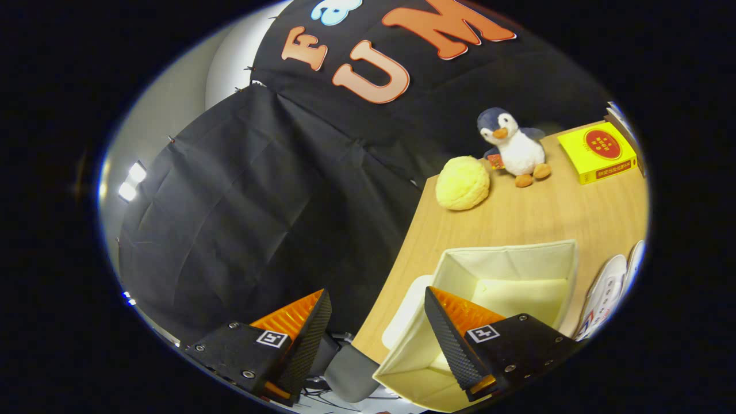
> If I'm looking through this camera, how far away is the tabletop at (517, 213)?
Looks like 13.6 in.
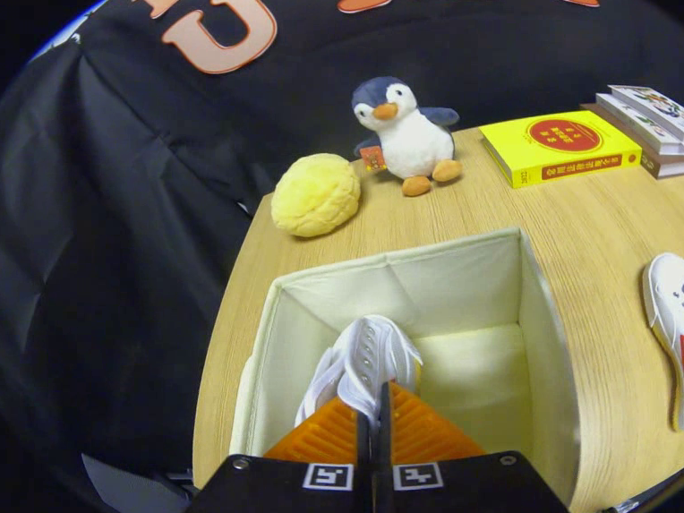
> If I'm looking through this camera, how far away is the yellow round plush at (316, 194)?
Looks like 17.2 in.
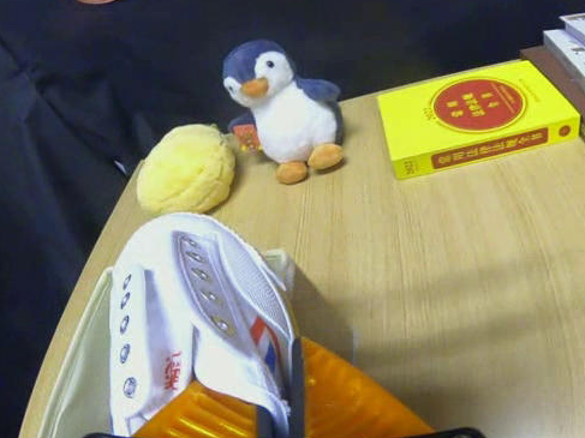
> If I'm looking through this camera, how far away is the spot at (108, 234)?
Looks like 26.7 in.
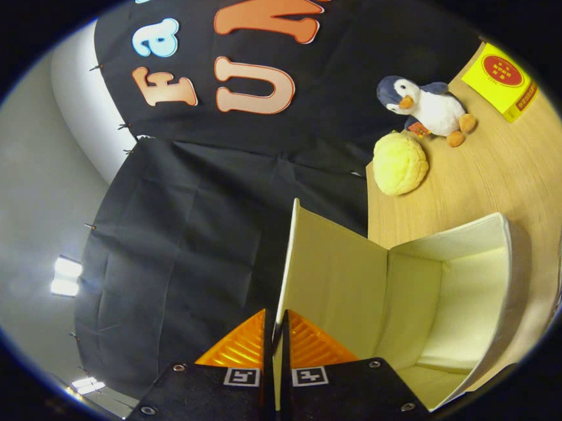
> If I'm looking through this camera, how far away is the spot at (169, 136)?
Looks like 40.0 in.
